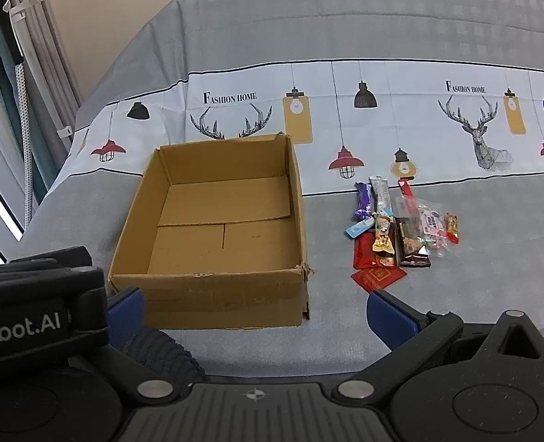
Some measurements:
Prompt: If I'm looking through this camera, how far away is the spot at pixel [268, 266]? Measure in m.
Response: 0.570 meters

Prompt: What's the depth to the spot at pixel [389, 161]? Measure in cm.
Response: 73.9 centimeters

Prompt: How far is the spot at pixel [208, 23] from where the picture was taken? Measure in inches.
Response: 29.6 inches

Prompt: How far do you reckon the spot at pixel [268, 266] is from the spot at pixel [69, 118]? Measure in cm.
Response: 87.1 centimeters

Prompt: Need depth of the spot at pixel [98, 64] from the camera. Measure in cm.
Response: 100.2 centimeters

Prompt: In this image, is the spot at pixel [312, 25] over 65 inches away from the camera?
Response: no

